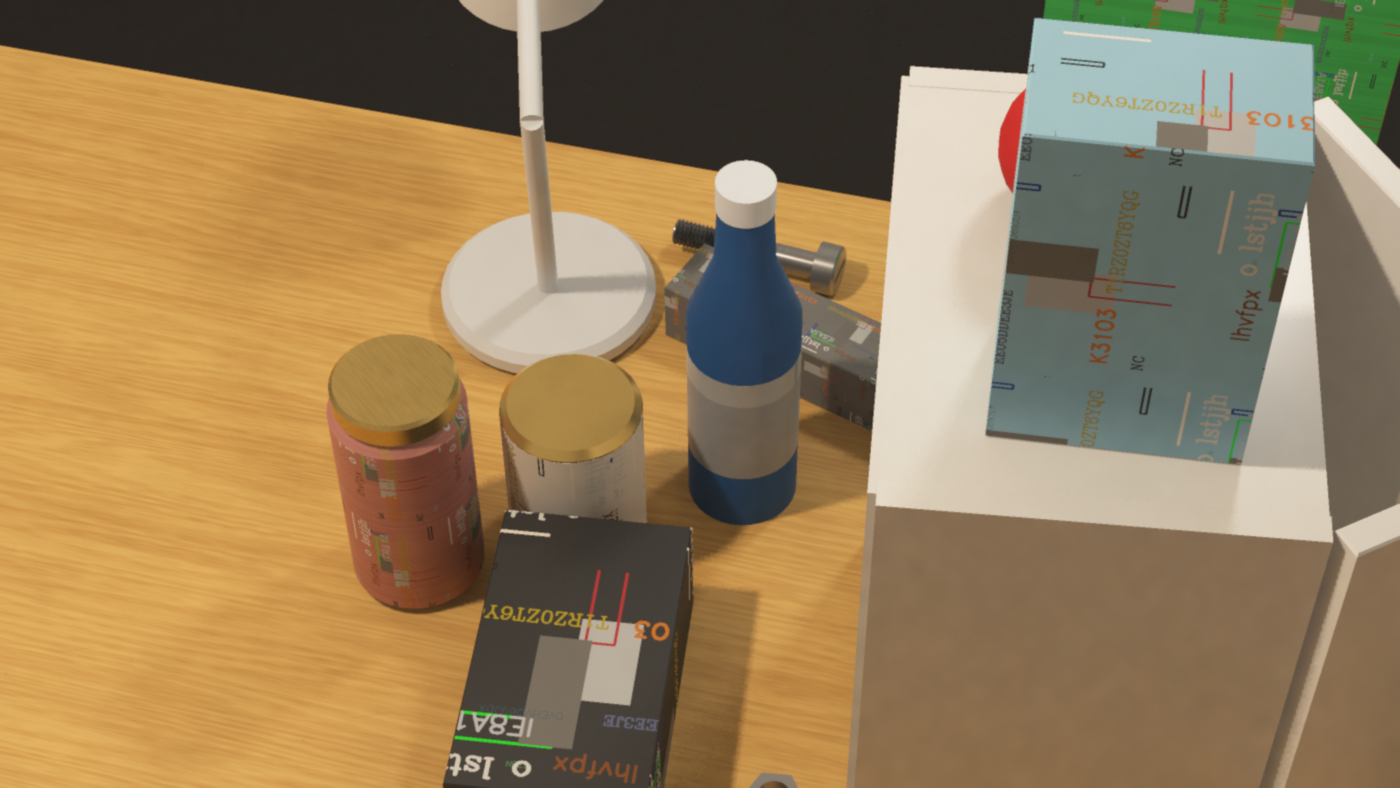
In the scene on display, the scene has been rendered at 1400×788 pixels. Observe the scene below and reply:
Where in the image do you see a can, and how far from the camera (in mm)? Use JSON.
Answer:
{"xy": [574, 439], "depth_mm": 1261}

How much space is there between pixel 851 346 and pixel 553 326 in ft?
0.575

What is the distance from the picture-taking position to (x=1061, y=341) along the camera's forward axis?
92.1 cm

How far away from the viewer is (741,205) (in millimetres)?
1201

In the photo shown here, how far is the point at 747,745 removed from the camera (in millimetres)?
1269

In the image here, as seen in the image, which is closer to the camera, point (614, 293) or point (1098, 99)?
point (1098, 99)

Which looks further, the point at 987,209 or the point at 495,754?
the point at 495,754

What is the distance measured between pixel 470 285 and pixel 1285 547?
0.644 metres

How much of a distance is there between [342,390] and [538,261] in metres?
0.220

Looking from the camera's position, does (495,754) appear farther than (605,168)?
No

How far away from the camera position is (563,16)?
1409 millimetres

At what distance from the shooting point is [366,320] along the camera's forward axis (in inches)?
57.74

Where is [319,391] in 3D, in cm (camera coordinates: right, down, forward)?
(-21.9, -0.1, 143.0)

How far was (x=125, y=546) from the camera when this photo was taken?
1356mm

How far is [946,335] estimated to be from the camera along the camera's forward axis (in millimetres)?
1003

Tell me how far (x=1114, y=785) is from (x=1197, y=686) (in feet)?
0.268

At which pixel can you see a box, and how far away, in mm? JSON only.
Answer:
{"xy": [1149, 237], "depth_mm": 875}

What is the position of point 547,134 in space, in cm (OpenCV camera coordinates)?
(-16.5, -28.0, 269.0)

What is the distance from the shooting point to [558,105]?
2.721 m
